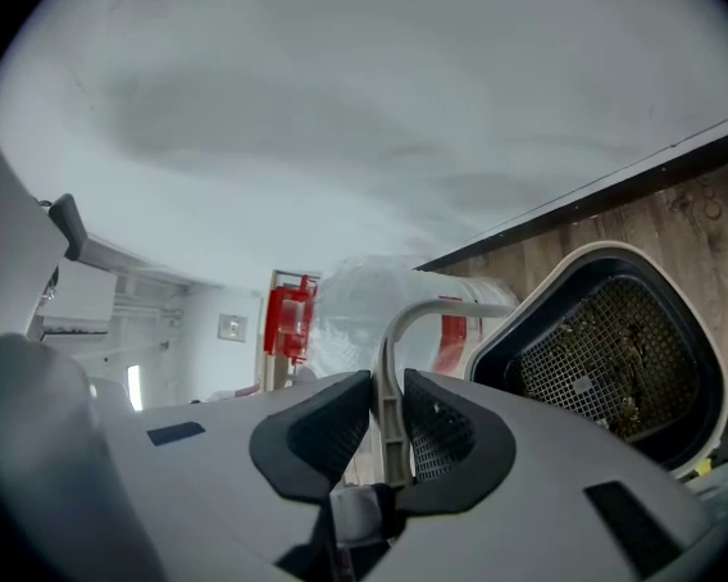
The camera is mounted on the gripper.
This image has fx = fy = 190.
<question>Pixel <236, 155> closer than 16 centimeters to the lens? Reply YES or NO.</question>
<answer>NO.</answer>
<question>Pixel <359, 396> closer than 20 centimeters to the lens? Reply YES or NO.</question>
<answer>YES.</answer>
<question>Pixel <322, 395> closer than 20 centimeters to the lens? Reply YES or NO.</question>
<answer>YES.</answer>
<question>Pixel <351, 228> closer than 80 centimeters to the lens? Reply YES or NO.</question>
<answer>YES.</answer>
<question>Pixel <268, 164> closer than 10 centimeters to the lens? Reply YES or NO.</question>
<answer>NO.</answer>
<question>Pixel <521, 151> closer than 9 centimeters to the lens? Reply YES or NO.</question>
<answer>NO.</answer>
